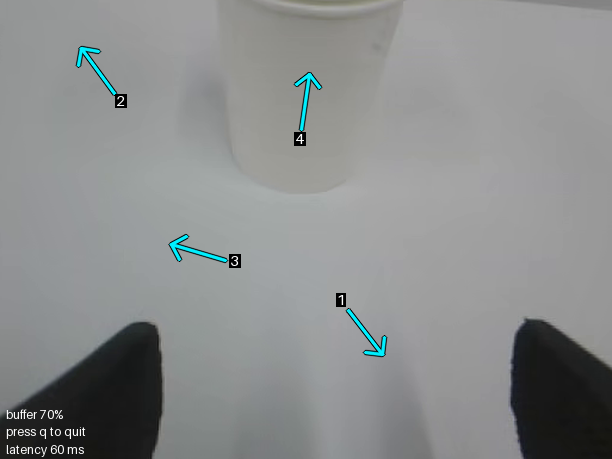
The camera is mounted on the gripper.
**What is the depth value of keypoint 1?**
179 mm

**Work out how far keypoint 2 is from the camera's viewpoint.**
284 mm

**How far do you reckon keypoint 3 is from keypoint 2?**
138 mm

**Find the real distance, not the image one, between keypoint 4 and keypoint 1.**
90 mm

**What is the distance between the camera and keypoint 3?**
201 mm

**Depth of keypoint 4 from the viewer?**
183 mm

